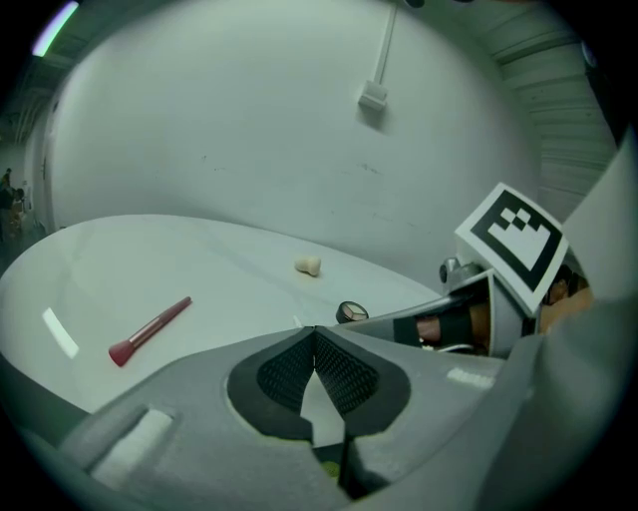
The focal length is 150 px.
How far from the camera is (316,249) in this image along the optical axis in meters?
0.501

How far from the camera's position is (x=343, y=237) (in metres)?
0.561

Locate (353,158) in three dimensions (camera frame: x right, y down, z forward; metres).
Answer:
(0.123, -0.332, 0.466)

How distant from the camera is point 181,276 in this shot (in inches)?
7.51

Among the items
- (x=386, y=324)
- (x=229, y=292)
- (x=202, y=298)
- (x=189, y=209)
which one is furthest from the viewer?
(x=189, y=209)

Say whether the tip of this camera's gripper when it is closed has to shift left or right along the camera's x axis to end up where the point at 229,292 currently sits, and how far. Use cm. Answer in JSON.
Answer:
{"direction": "left", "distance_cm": 14.0}

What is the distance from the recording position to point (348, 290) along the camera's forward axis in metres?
0.312

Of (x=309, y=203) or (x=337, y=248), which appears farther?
(x=337, y=248)

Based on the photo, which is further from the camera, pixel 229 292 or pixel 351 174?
pixel 351 174

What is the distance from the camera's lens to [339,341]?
8.2 centimetres

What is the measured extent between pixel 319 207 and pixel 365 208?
6.72 inches

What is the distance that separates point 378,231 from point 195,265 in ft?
1.901

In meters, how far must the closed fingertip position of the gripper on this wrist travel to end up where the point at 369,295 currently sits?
0.238

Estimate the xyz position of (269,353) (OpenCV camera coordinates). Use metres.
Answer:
(-0.024, 0.051, 0.066)

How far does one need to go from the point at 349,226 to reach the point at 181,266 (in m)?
0.507

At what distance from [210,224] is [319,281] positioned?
1.325 ft

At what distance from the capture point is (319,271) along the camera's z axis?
1.158 ft

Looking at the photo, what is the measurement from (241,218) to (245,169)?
0.567 feet

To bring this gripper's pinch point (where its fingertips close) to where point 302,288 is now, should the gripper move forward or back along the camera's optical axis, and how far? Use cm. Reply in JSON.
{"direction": "forward", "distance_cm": 16.2}

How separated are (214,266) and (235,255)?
0.066 m

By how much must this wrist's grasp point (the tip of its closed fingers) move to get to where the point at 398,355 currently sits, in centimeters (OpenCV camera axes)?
(3.1, -0.4, -5.0)

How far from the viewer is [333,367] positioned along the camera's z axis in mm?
80

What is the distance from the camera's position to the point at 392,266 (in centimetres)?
62.6

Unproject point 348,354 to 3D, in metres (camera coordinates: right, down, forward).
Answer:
(0.016, 0.053, 0.069)

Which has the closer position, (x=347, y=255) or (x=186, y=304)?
(x=186, y=304)

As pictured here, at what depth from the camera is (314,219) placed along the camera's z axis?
20.87 inches

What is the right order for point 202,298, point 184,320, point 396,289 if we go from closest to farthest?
point 184,320 → point 202,298 → point 396,289
